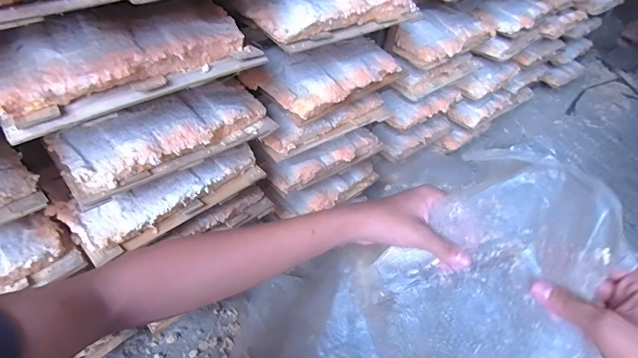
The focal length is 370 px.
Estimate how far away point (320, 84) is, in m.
0.507
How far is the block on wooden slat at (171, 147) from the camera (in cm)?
41.4
